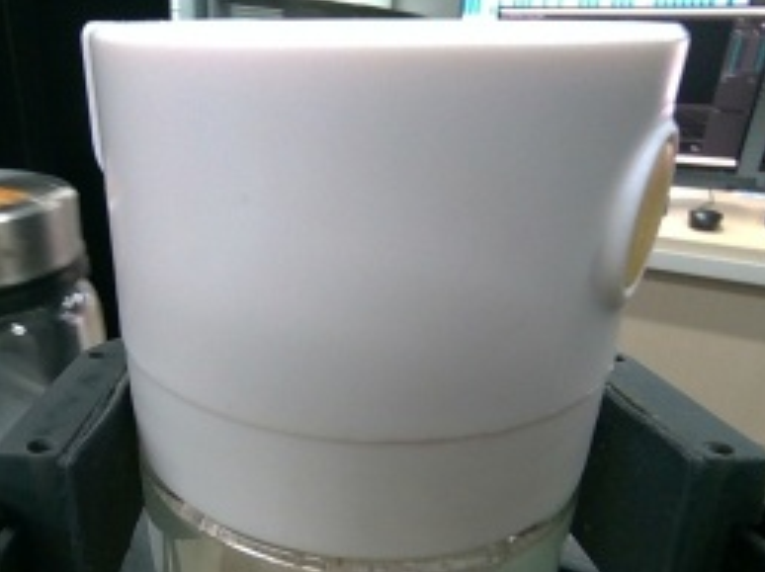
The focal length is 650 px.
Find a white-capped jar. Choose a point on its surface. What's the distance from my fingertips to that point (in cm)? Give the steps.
Where the fingertips would meet: at (341, 373), depth ≈ 11.2 cm
White-capped jar: at (375, 277), depth ≈ 5.3 cm
Forward = object depth - fingertip depth = 5.3 - 11.2 = -5.9 cm
Right of the fingertips ≈ -0.2 cm
Down from the fingertips ≈ -1.1 cm
Total distance = √(forward² + right² + down²) = √((-5.9)² + (-0.2)² + (-1.1)²) = 6.0 cm
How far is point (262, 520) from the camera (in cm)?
6.7
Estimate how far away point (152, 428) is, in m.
0.074
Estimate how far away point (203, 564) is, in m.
0.075
